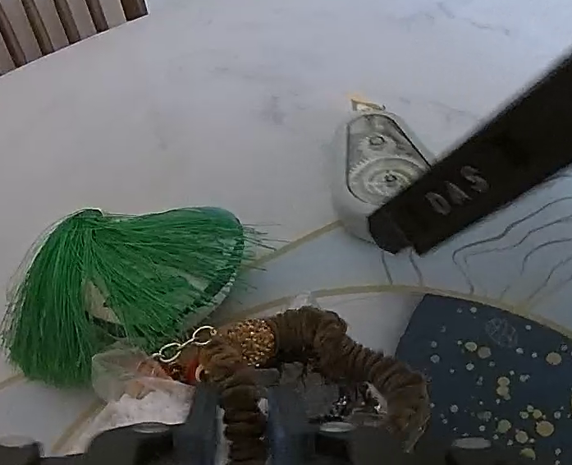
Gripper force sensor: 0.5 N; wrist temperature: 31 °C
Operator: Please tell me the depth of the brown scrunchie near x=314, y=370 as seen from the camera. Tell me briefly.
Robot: Close to 165mm.
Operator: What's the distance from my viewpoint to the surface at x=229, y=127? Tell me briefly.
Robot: Close to 340mm.
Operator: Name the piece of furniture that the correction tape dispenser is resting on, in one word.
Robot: Table
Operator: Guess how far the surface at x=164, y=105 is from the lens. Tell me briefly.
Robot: Approximately 369mm.
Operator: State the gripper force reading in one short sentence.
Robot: The gripper force reading is 0.5 N.
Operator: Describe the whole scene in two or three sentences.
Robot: Several small items lie on a pale marbled table, including a bundle of green strands, a correction tape dispenser and a fuzzy brown loop beside a gold beaded ball. A dark blue surface with gold speckles is at the lower right, and a black bar with raised letters reaches in from the right. Part of a slatted chair shows at the upper left.
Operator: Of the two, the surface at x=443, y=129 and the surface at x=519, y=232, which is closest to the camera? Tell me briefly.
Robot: The surface at x=519, y=232 is the nearer one.
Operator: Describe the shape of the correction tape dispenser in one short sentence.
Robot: It is a rounded teardrop that narrows toward its tip.
